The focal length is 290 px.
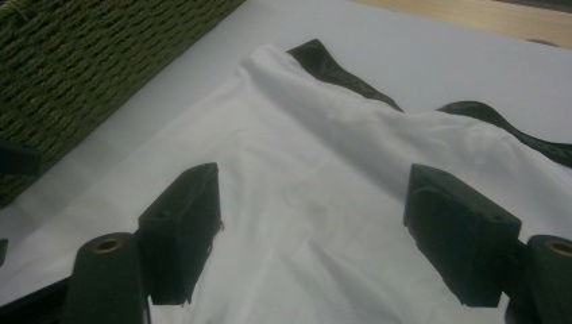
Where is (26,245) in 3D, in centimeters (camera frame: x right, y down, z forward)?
(-21.6, 6.9, 24.3)

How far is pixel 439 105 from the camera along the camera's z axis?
0.845 ft

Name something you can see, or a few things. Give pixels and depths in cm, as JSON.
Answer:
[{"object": "basket wall", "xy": [88, 61], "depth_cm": 27.6}, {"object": "waistband", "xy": [329, 66], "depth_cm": 29.3}]

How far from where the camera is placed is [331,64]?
296 mm

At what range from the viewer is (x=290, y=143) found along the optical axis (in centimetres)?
25.8

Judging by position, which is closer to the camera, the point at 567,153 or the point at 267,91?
the point at 567,153

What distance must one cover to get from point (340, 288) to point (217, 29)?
33.6 centimetres

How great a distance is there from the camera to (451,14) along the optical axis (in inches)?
14.00

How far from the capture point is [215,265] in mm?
209

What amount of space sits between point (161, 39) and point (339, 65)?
0.656 feet

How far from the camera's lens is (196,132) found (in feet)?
0.919

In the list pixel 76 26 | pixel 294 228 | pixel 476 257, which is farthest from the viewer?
pixel 76 26

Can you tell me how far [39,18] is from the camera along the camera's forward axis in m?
0.235

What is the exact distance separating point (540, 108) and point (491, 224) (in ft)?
0.812

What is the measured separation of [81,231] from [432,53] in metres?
0.363

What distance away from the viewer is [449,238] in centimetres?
7.7

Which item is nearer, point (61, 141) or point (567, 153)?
point (567, 153)

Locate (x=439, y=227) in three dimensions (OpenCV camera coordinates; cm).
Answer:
(4.3, 1.8, 8.1)
